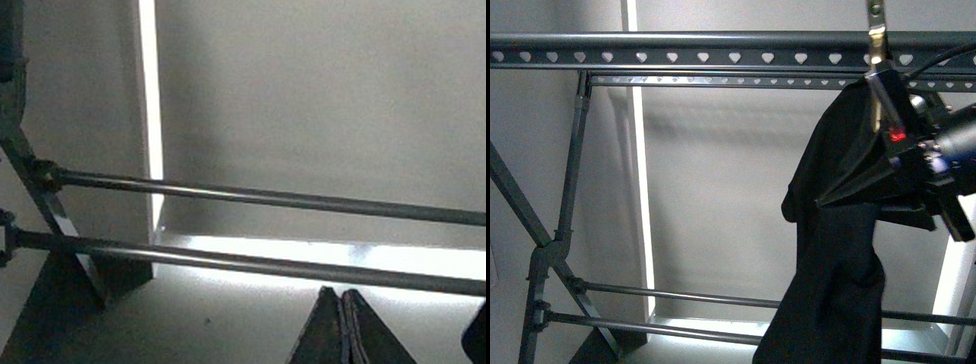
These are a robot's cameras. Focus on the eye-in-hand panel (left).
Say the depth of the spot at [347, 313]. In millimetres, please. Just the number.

90

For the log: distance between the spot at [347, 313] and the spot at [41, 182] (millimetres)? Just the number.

1085

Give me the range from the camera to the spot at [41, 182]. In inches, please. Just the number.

43.7

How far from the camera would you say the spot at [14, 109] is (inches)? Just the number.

38.8

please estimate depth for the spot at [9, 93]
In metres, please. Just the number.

0.955

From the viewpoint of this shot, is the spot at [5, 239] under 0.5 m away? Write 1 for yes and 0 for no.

0

